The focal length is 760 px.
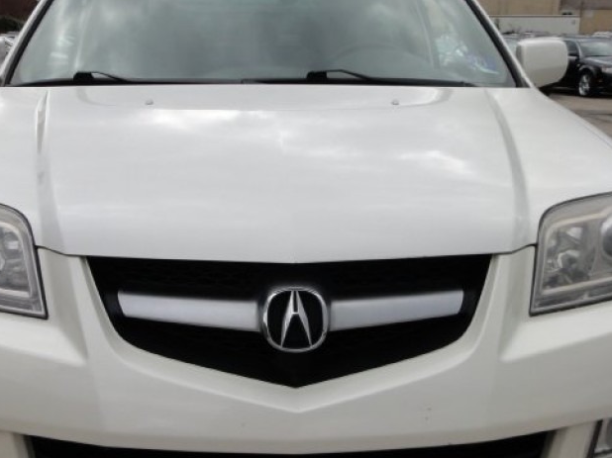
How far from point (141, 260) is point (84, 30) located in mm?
1393

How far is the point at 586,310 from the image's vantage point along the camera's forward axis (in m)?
1.52

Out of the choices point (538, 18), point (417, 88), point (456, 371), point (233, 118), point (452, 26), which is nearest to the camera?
point (456, 371)

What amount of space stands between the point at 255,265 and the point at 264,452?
330 millimetres

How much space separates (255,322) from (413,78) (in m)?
1.27

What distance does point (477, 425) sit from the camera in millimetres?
1370

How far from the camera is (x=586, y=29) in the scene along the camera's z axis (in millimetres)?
77844

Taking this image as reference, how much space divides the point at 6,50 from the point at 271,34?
1.04 meters

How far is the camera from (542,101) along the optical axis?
7.51ft

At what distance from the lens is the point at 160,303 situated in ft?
4.52

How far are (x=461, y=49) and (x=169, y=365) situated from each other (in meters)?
1.68

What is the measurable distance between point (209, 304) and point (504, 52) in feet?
5.36

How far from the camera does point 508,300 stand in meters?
1.45

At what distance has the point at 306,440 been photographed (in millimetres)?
1322

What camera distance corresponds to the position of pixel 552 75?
9.61ft

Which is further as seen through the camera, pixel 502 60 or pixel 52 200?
pixel 502 60

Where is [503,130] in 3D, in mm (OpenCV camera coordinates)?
(473, -237, 1890)

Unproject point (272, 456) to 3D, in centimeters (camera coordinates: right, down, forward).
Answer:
(-6, 42, 138)

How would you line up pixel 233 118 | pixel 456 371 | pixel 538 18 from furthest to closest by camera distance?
pixel 538 18
pixel 233 118
pixel 456 371

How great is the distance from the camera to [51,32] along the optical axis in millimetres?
2514

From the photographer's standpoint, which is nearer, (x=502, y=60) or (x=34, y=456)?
(x=34, y=456)

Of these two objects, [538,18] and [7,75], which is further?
[538,18]

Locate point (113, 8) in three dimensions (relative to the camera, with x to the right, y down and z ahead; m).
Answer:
(-0.64, -0.73, 2.55)
